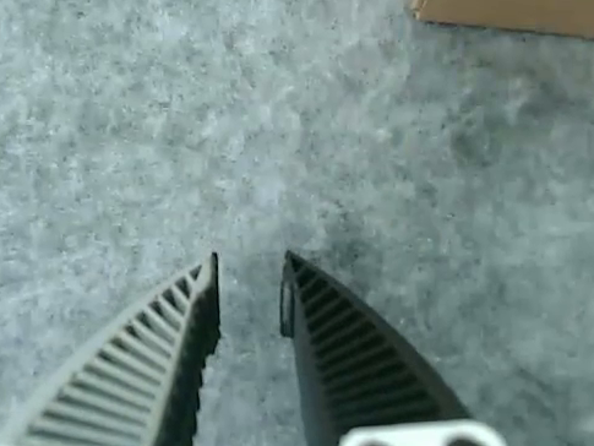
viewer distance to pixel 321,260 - 15.9 centimetres
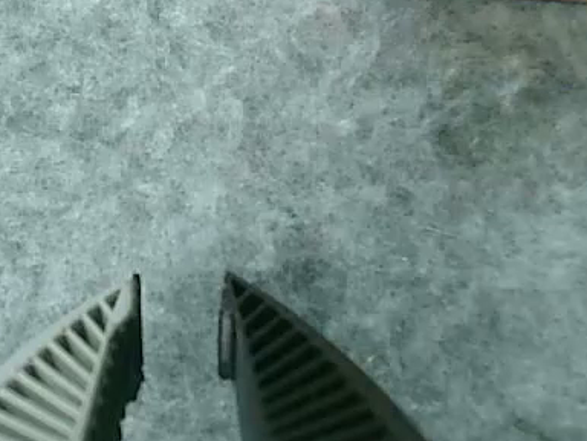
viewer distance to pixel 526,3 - 18.3 centimetres
